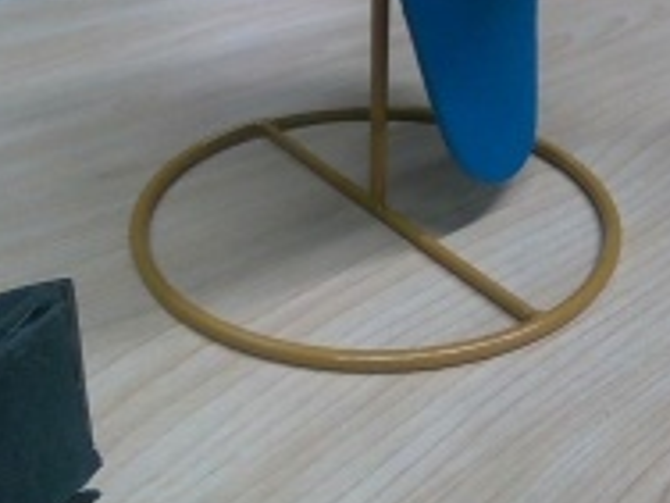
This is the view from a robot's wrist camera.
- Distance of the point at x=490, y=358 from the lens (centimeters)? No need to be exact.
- Close to 20 centimeters.
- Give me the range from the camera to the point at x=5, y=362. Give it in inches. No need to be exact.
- Depth: 3 inches.
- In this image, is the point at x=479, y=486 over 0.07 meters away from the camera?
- yes
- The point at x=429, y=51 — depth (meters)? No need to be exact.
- Around 0.21 meters.
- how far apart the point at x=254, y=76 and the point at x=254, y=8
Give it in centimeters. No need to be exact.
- My estimate is 10 centimeters.
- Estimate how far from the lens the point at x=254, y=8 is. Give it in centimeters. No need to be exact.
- Approximately 45 centimeters.
